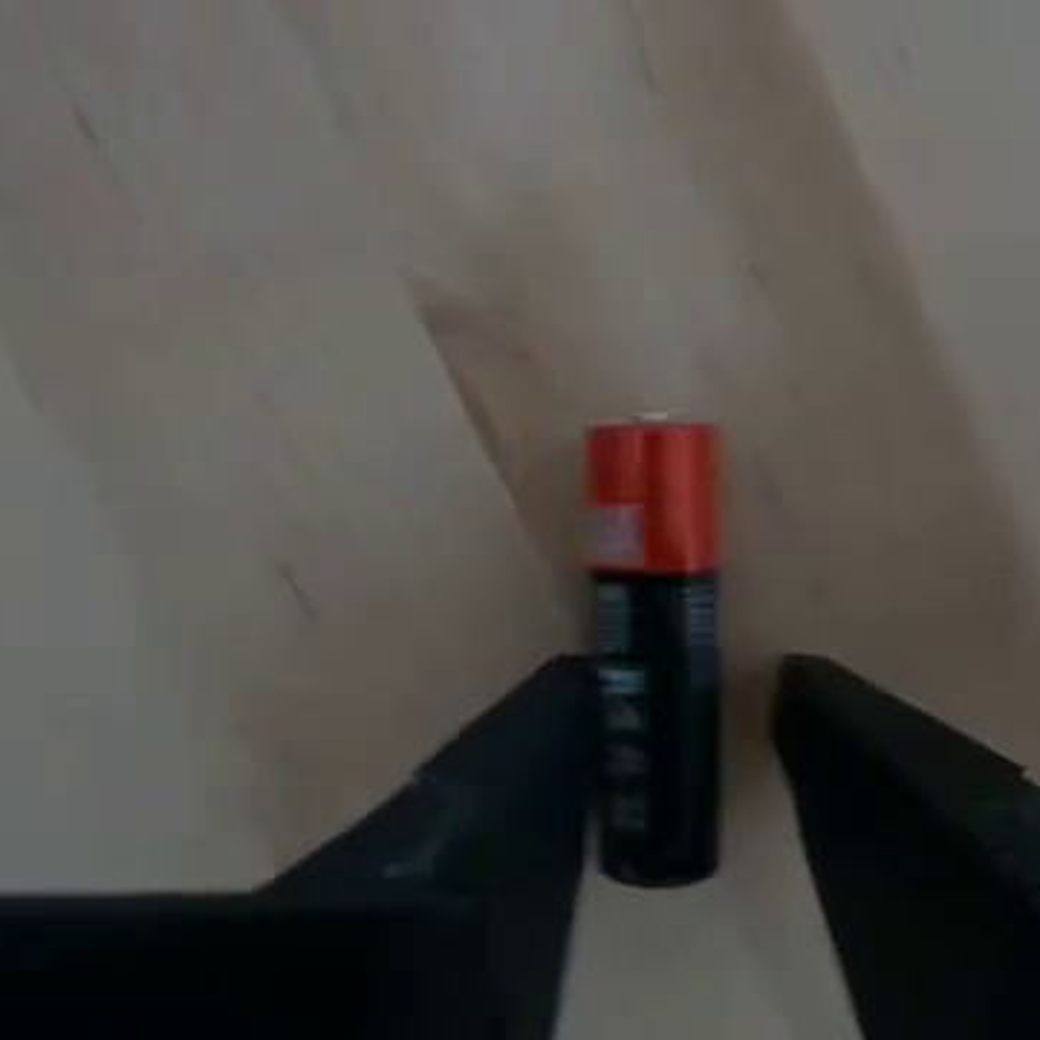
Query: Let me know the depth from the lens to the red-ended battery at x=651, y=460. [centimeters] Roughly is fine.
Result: Depth: 9 centimeters.
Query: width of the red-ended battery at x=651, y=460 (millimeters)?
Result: Maybe 13 millimeters.
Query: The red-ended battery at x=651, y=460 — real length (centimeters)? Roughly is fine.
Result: I'd put the red-ended battery at x=651, y=460 at 5 centimeters.
